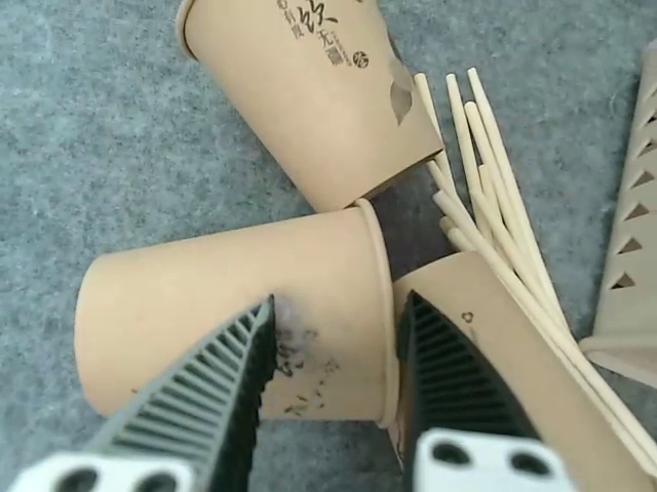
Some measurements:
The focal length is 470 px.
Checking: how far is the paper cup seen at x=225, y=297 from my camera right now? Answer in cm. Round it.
Approx. 13cm

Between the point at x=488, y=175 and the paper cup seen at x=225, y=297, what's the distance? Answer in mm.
Approx. 125mm

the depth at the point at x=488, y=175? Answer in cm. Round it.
Approx. 20cm

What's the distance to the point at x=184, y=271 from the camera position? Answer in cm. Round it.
Approx. 14cm

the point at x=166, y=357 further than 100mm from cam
Yes

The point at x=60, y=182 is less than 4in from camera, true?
No

